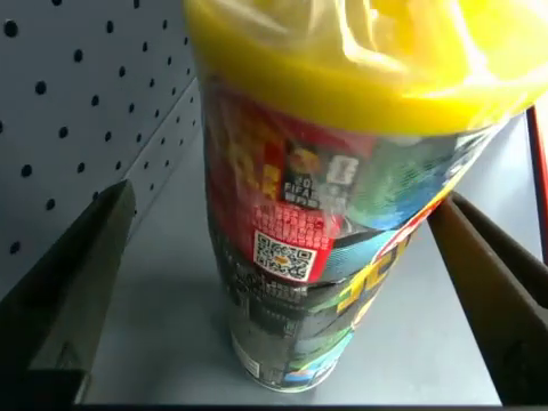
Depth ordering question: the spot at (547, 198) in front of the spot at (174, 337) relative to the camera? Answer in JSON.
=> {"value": false}
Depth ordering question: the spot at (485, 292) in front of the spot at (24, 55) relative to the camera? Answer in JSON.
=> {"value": true}
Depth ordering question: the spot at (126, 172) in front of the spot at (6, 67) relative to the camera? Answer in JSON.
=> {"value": false}
